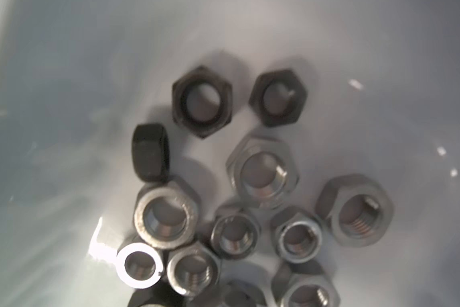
Q1. From the camera's spot, on which side of the dull black nut located at [149, 138] should I tell someone to look for the silver nut located at [355, 207], left or right?
A1. Right.

Q2. After the dull black nut located at [149, 138] and the silver nut located at [355, 207] trade places, the dull black nut located at [149, 138] ends up on which side of where it started in the image, right or left?
A2. Right.

